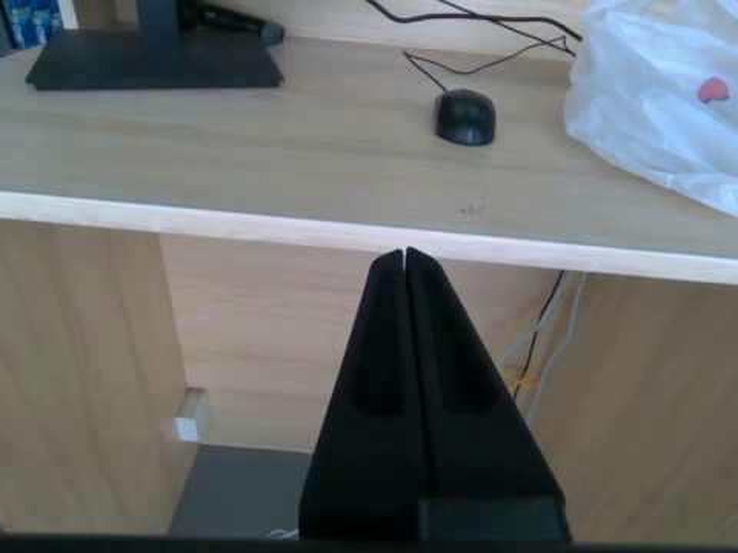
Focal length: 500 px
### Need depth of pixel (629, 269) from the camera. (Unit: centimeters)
31.1 centimeters

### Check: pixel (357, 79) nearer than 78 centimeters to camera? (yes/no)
yes

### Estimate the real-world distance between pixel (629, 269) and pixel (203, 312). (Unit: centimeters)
82.6 centimeters

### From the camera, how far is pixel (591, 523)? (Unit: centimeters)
76.4 centimeters

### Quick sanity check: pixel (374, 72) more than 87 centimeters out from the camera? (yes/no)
no

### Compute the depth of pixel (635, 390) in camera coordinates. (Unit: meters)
0.679 meters

